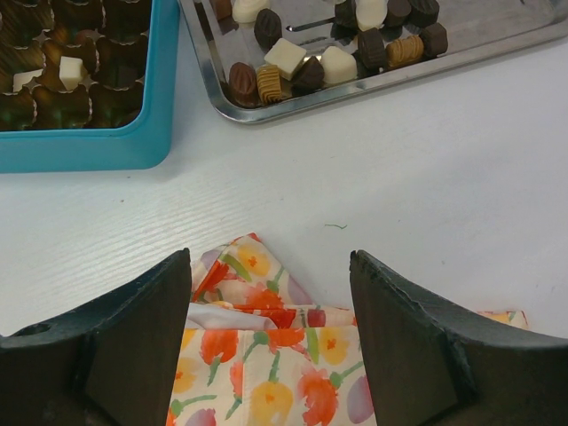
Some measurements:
Q: How far is the surface at (228, 397) from where the picture was taken?
A: 16.0 cm
B: 24.5 cm
C: 37.5 cm
D: 57.3 cm
A: B: 24.5 cm
Q: the depth at the surface at (446, 46)?
A: 14.4 cm
B: 33.5 cm
C: 22.0 cm
A: B: 33.5 cm
Q: Along the viewing direction, how far away is the surface at (330, 178)?
A: 31.2 cm
B: 63.5 cm
A: A: 31.2 cm
